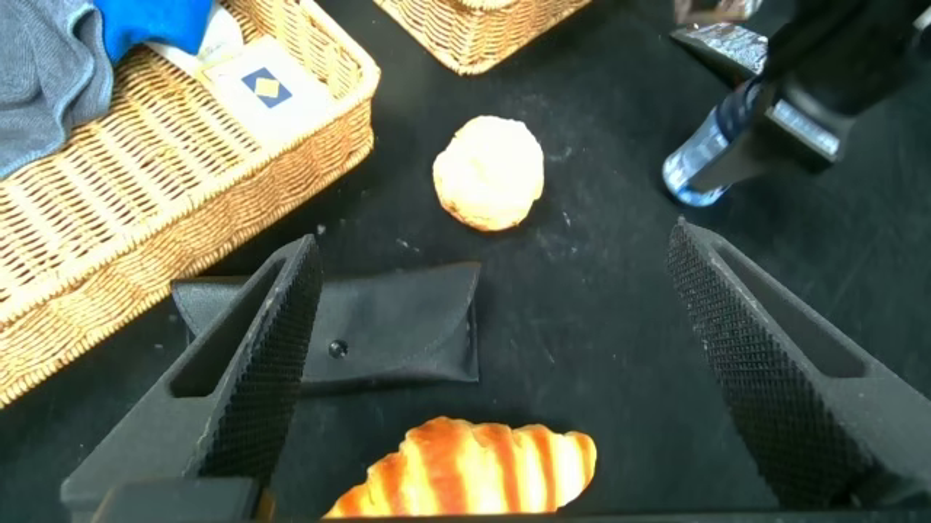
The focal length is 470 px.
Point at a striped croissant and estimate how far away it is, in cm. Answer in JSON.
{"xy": [467, 469], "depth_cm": 22.7}
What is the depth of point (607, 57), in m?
0.437
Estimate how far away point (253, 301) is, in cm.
9.0
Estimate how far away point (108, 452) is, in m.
0.062
